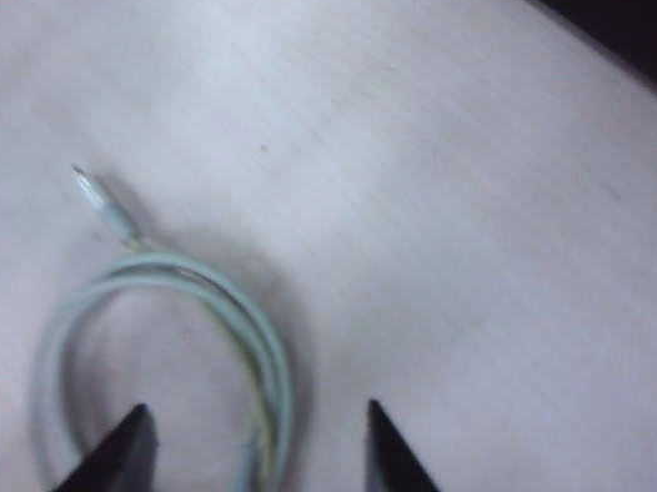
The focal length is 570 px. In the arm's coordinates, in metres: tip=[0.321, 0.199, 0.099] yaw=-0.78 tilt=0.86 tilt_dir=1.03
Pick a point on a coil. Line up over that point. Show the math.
Coil: at (161, 355)
Where the gripper would land: (348, 391)
Gap right in the picture ≈ -0.057 m
Gap up in the picture ≈ 0.007 m
Picture right, in the arm's axes = (cos(yaw), sin(yaw)) = (cos(-0.78), sin(-0.78)) = (0.711, -0.703)
Picture up, in the arm's axes = (-sin(yaw), cos(yaw)) = (0.703, 0.711)
Move = gap right · picture right + gap up · picture up = -0.057 · (0.711, -0.703) + 0.007 · (0.703, 0.711) = (-0.036, 0.045) m
New position = tip + move = (0.321, 0.199) + (-0.036, 0.045) = (0.285, 0.244) m
Length of the move = √((-0.036)² + 0.045²) = 0.058 m
Already lined up (within 0.02 m)? 0.058 ≥ 0.02, so no
